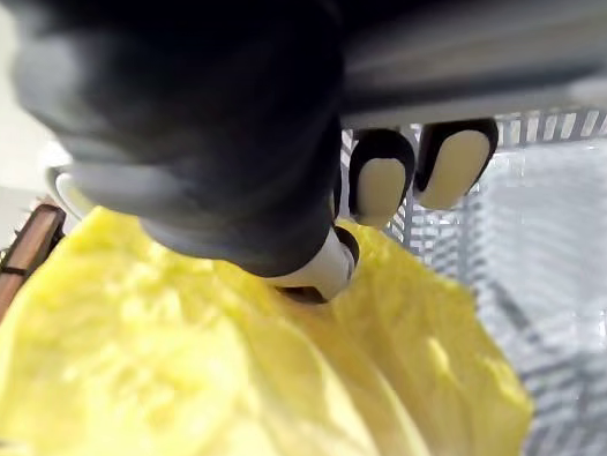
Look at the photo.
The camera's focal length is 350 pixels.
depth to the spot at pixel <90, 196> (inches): 2.6
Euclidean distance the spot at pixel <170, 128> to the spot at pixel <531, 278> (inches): 13.0
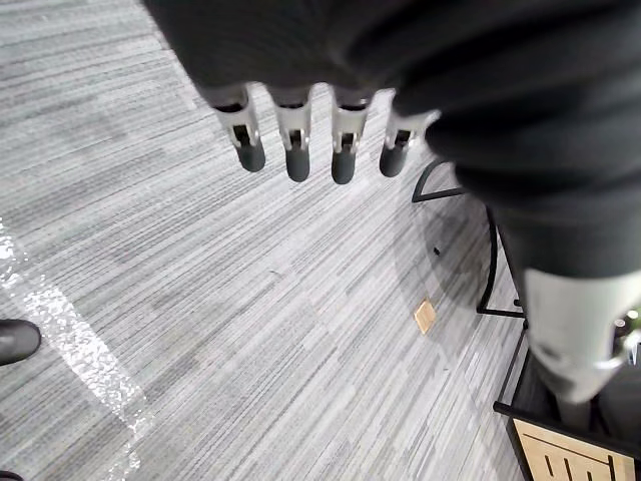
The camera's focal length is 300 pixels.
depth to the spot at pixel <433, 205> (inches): 44.6
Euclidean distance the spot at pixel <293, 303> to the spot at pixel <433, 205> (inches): 27.5
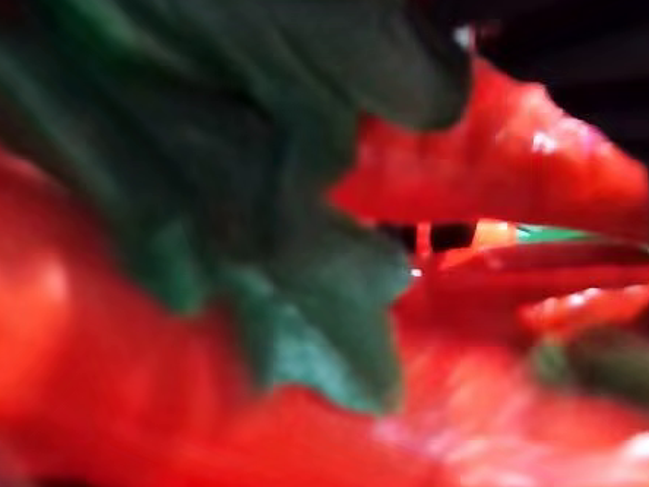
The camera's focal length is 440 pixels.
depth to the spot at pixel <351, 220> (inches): 3.5
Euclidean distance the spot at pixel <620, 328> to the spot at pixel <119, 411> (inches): 4.1
